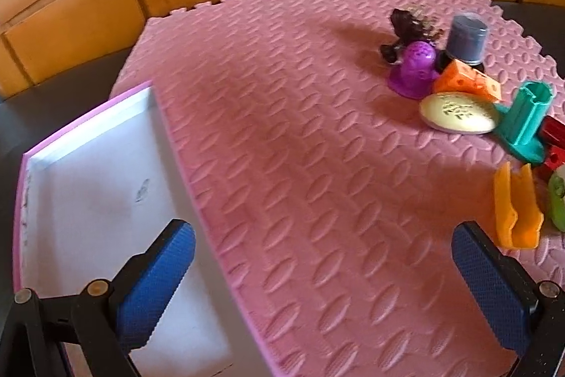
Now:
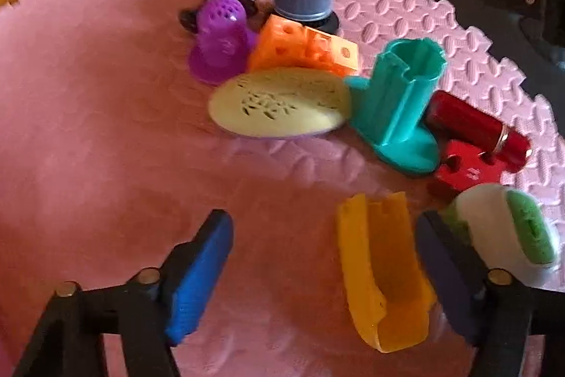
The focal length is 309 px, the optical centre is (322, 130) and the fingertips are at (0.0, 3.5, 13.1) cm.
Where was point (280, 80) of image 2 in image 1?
[462, 99]
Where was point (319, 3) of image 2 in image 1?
[477, 53]
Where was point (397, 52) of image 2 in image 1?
[528, 87]
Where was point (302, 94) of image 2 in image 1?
[475, 108]
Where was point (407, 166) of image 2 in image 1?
[528, 158]
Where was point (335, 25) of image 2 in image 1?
[482, 70]
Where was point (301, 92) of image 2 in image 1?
[474, 106]
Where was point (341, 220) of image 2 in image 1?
[495, 179]
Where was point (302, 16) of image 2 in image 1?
[467, 61]
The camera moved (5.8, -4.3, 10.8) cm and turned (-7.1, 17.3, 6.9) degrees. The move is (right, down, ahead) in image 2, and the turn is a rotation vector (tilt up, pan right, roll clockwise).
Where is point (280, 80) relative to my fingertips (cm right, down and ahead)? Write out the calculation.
Match in image 1: (462, 99)
Lens distortion: too large to triangulate
Depth ~ 15.6 cm
Right of the camera = (x - centre x) * depth / focal length = (280 - 322) * 15.6 / 309 = -2.1 cm
Down from the camera = (y - centre y) * depth / focal length = (80 - 130) * 15.6 / 309 = -2.5 cm
Offset = (right, down, depth) - fingertips = (-2.1, -2.5, 15.6) - (0.0, 3.5, 13.1) = (-2.1, -6.0, 2.5) cm
Would the fingertips close on that exact spot? no
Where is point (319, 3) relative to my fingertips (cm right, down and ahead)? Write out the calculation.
Match in image 1: (477, 53)
Lens distortion: too large to triangulate
Depth ~ 19.2 cm
Right of the camera ~ -0.2 cm
Down from the camera ~ -8.4 cm
Offset = (right, down, depth) - fingertips = (-0.2, -8.4, 19.2) - (0.0, 3.5, 13.1) = (-0.2, -11.9, 6.1) cm
Would the fingertips close on that exact spot? no
